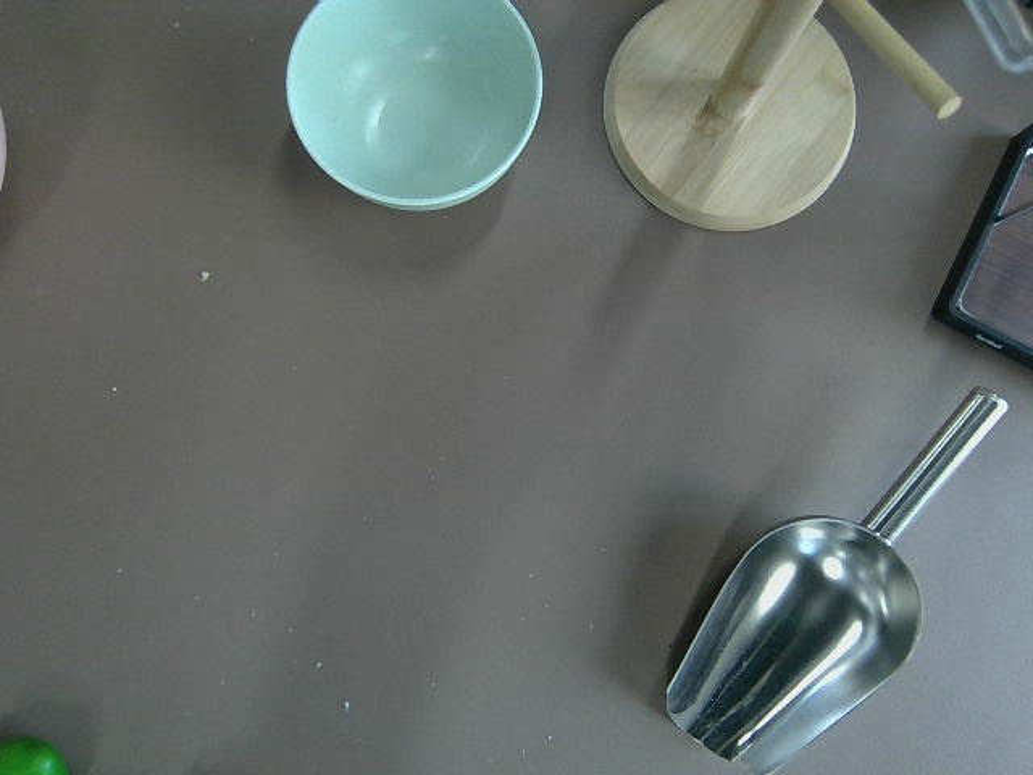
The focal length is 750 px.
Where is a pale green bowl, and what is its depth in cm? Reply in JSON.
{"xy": [414, 96], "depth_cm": 44.3}
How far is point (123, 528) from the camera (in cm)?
42.0
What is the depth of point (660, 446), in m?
0.432
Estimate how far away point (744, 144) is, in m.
0.440
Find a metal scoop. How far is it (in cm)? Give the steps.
Location: (812, 620)
Edges: (803, 518), (911, 647)
Span in the image = √((911 - 803)² + (647 - 518)²) = 168 px
True span ≈ 8.4 cm
Distance from the camera = focal length · true span / span in the image = 750 · 8.4 / 168 = 37.5 cm
